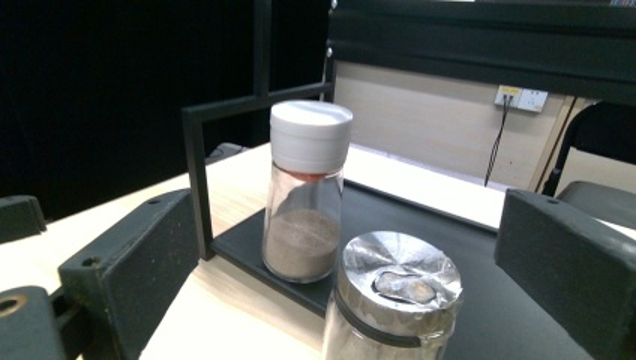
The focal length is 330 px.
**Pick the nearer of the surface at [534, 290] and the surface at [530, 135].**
The surface at [534, 290]

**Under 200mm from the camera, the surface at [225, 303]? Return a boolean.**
False

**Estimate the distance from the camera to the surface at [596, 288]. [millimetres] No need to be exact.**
Approximately 67mm

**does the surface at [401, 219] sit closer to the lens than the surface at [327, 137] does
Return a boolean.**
False

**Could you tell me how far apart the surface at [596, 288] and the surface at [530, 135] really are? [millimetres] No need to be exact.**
Approximately 1663mm

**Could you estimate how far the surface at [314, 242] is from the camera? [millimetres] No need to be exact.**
Approximately 279mm

